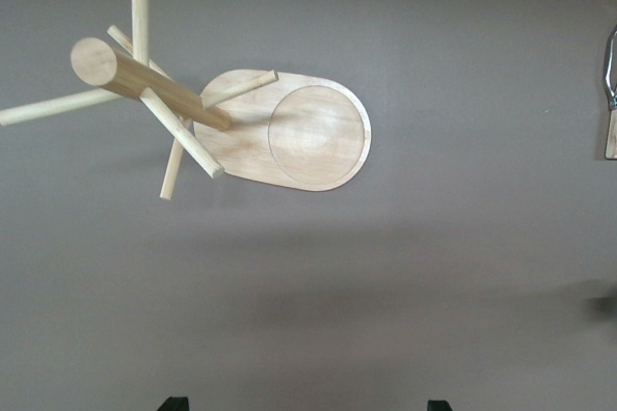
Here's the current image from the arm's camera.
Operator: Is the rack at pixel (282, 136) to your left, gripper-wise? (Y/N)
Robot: Y
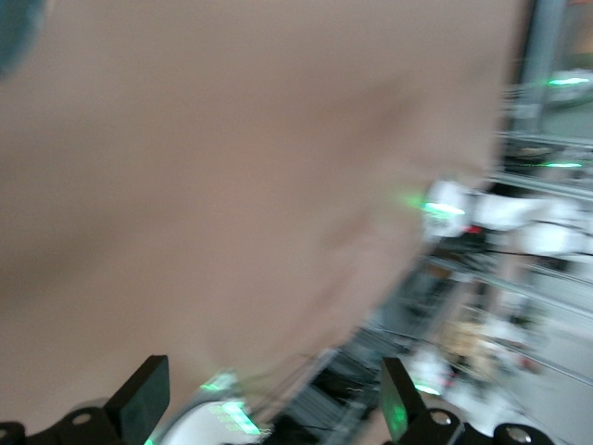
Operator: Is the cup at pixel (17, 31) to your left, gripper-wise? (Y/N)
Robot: Y
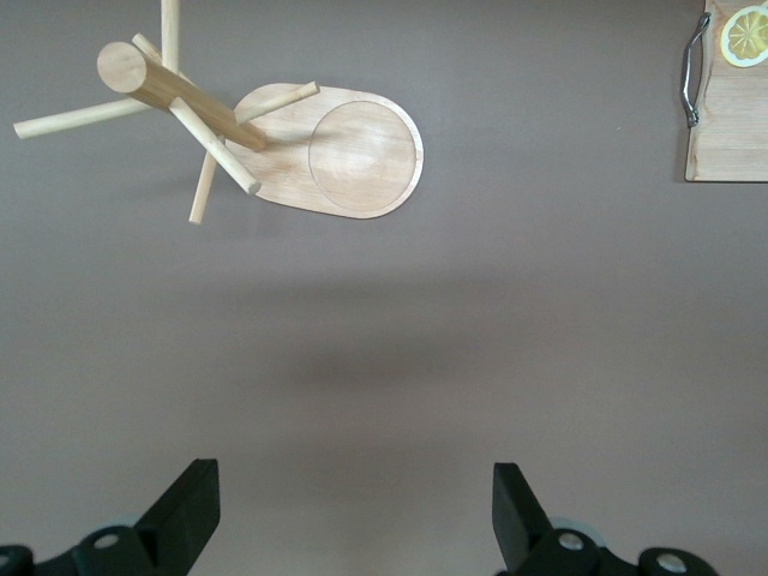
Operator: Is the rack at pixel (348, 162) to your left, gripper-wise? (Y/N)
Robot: Y
